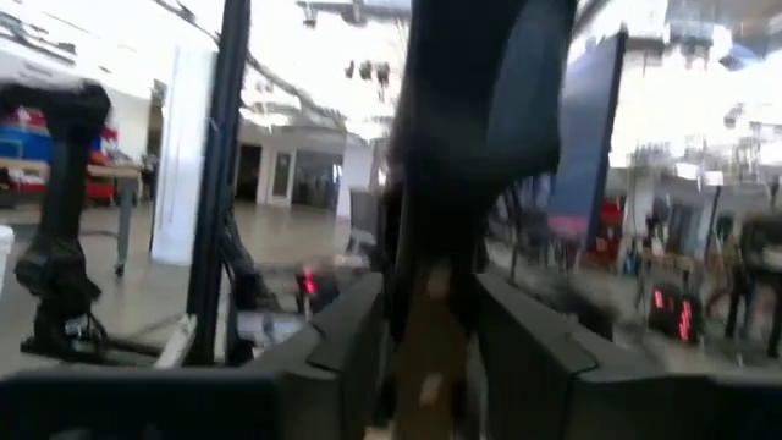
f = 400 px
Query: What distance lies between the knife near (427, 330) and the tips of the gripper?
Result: Around 12 mm, I'd say.
